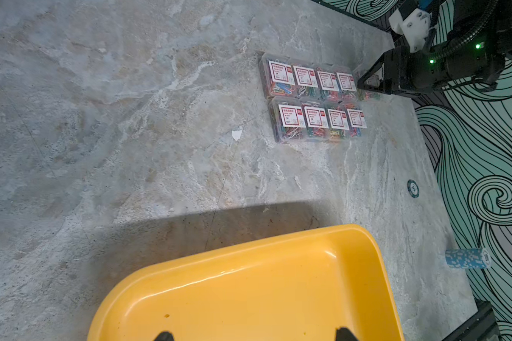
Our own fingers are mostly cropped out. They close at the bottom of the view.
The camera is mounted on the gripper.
### Distance of the shallow yellow-orange plastic tray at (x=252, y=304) from the gripper fingertips?
A: 39.0 cm
B: 23.2 cm
B

